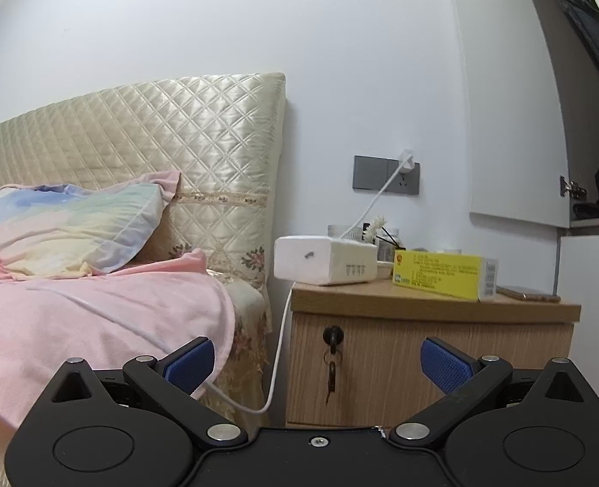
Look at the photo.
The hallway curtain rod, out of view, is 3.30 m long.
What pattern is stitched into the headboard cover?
Quilted diamonds
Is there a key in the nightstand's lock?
Yes, there is.
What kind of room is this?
It looks like a bedroom, with a bed beside a wooden nightstand.
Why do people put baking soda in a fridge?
People put it there to help absorb unpleasant smells.
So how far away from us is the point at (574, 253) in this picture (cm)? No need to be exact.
65cm.
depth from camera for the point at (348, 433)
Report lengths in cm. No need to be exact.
6cm.
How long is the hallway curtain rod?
The hallway curtain rod is 3.30 m long.
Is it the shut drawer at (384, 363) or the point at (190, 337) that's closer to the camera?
The point at (190, 337).
